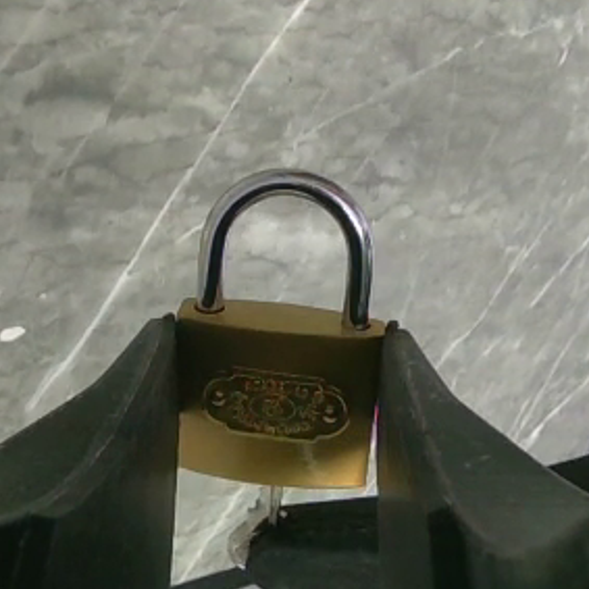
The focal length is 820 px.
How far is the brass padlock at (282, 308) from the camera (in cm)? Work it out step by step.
Actual size ≈ 5.8 cm
Endpoints: (262, 484), (298, 174)
Apparent size = sqrt((298 - 262)^2 + (484 - 174)^2) = 312 px
Depth = focal length * actual size / apparent size = 820 * 5.8 / 312 = 15.2 cm
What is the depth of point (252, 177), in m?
0.14
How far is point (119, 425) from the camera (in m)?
0.09
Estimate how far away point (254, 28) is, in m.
0.28
